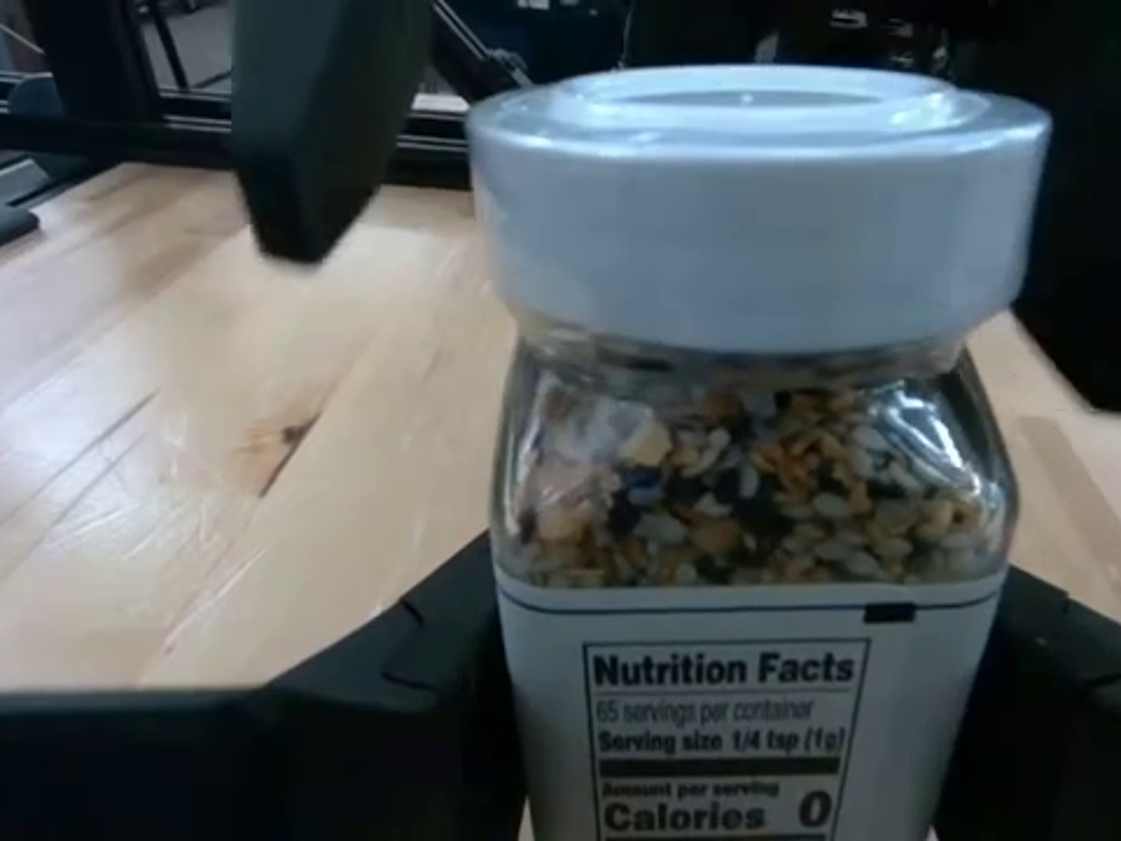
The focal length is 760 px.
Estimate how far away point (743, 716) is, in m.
0.061
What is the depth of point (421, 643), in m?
0.066
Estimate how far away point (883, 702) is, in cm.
6.1
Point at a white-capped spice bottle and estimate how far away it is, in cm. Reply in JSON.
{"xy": [760, 220], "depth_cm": 4.3}
